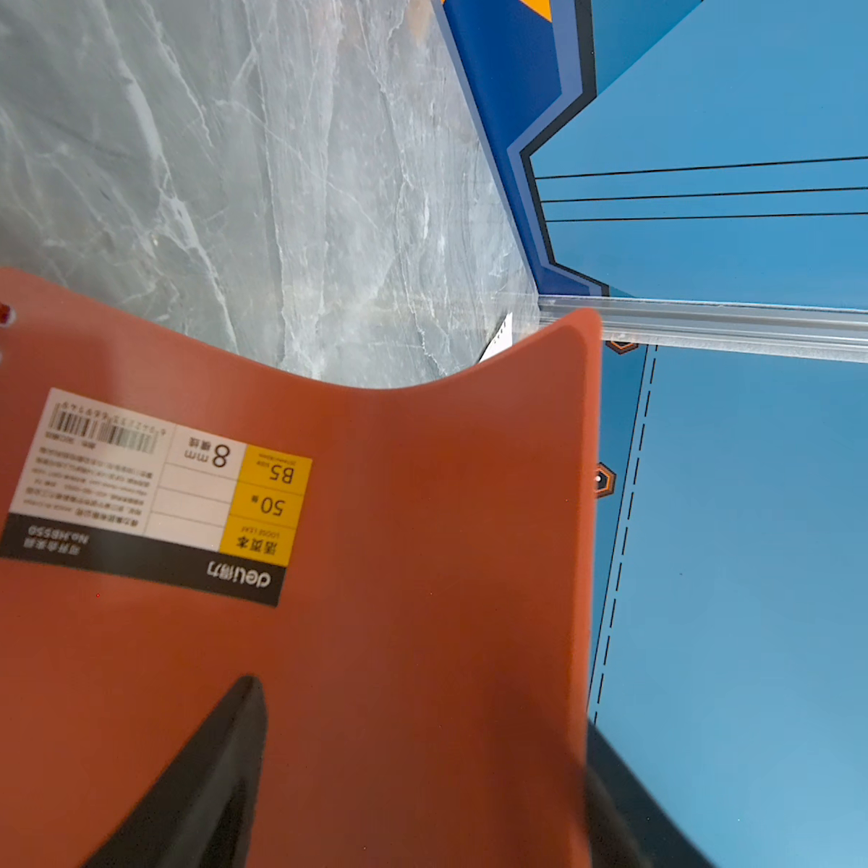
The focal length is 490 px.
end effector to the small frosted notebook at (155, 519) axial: 4.0 cm
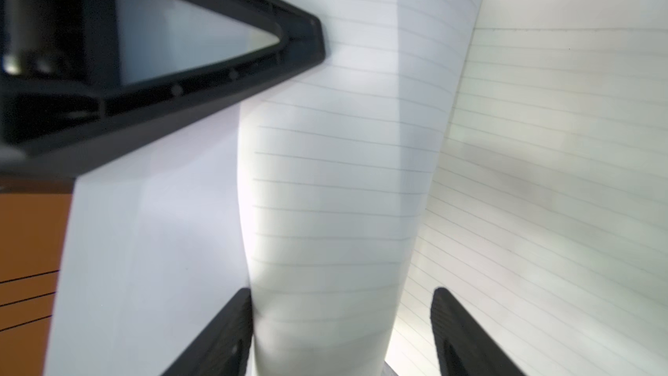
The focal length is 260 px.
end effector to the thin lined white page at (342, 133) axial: 2.6 cm
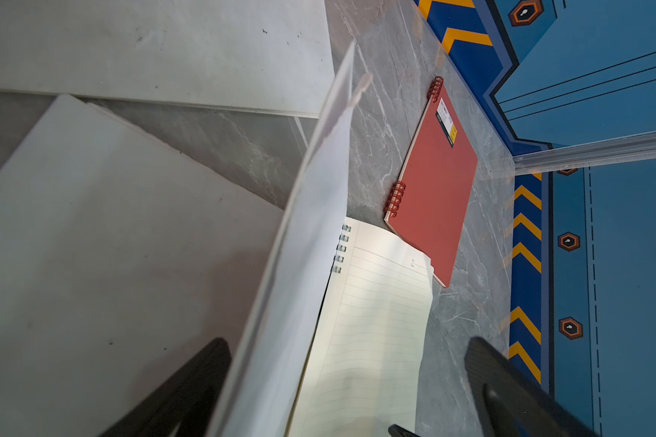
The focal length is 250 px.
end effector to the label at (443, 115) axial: 36.6 cm
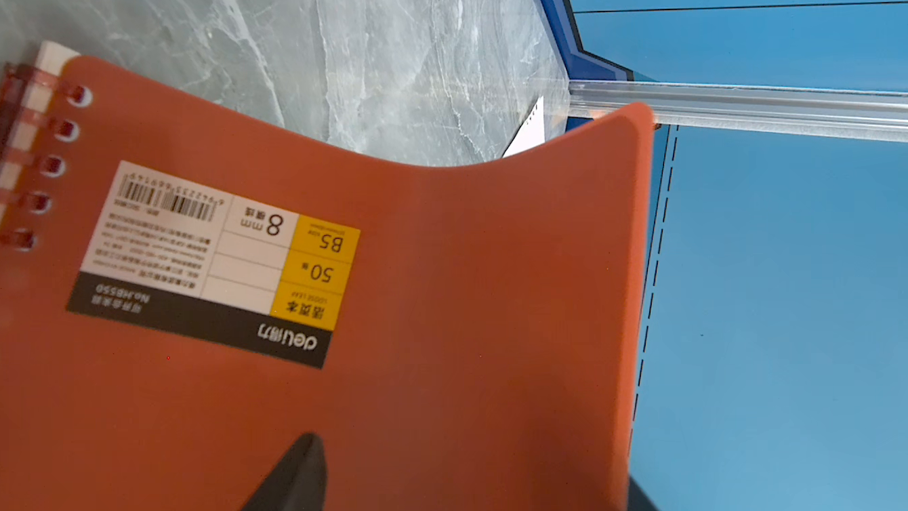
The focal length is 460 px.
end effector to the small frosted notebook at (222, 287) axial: 4.1 cm
